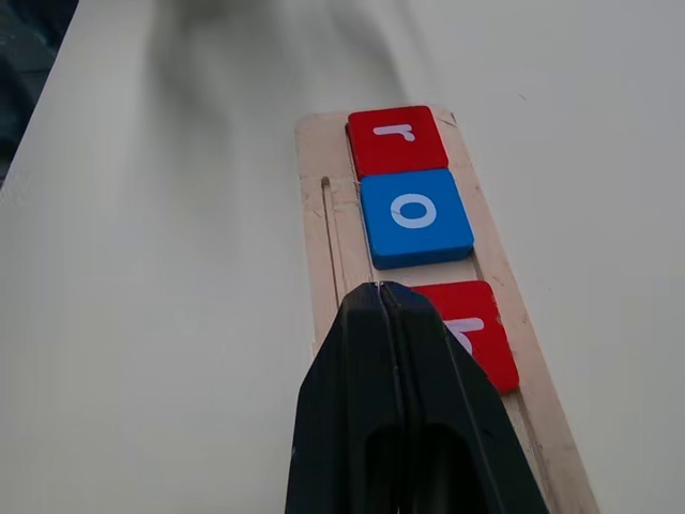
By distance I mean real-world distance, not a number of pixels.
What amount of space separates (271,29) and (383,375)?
197 millimetres

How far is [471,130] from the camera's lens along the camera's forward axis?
168 millimetres

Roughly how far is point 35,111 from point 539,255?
210 mm

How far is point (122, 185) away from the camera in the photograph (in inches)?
6.19

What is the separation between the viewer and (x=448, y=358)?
0.067 m

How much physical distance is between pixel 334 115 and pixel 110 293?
0.346 ft

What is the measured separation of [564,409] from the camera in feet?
0.369

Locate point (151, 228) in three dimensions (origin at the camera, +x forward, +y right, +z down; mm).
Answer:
(147, -65, -10)

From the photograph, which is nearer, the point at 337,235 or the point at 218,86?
the point at 337,235

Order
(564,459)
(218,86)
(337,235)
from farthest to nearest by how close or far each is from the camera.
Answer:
(218,86) > (337,235) > (564,459)

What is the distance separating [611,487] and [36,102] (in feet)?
0.814

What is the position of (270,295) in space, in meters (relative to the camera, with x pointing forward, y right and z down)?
(0.132, -0.021, 0.012)

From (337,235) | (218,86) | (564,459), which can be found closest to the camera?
(564,459)

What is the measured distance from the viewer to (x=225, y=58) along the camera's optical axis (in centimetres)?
19.5

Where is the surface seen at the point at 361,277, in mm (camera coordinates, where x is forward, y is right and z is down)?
(129, 7, 6)

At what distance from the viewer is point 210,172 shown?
15.9 cm

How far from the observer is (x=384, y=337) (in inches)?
2.76

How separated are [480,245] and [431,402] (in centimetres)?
8.5

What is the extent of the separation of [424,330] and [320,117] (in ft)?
0.400

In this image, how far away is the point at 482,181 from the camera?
0.504 ft

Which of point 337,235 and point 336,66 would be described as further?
point 336,66

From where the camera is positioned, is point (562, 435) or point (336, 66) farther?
point (336, 66)

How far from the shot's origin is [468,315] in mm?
116
